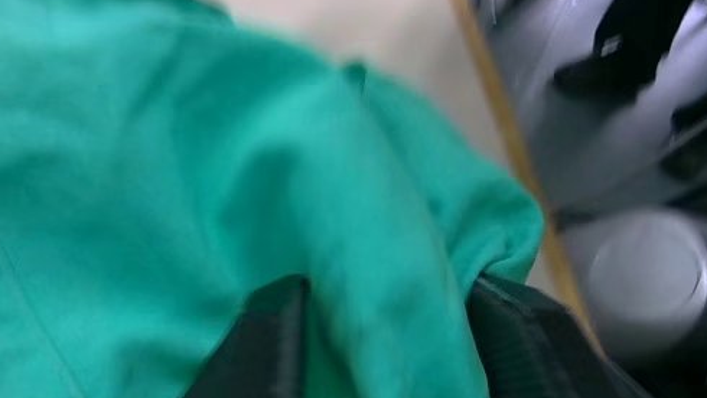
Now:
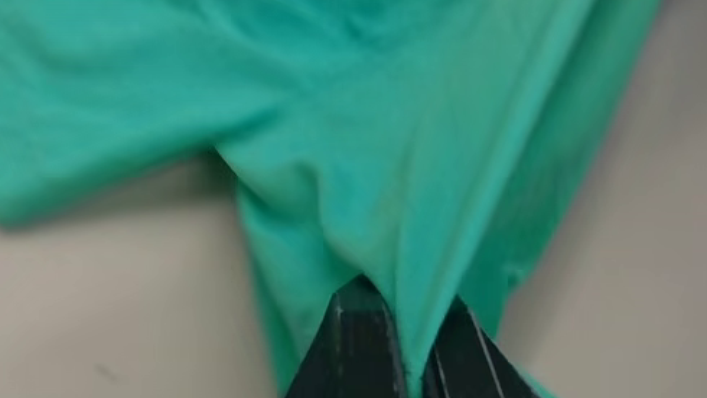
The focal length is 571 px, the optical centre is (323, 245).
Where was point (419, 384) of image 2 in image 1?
on the gripper
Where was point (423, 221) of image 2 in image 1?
moved
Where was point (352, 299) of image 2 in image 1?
on the gripper
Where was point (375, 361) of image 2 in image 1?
on the gripper
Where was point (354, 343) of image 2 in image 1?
on the gripper
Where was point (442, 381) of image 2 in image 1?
on the gripper
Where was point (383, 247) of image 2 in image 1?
moved
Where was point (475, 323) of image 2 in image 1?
on the gripper
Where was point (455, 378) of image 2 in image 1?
on the gripper
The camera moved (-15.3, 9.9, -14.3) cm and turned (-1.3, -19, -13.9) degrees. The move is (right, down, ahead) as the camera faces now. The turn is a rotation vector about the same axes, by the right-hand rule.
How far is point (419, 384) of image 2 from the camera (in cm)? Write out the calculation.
In image 1: it moves with the camera, so can't triangulate
Estimated depth ≈ 6.9 cm
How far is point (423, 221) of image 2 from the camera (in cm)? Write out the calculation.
In image 1: it moved, so can't triangulate
Estimated depth ≈ 8.3 cm
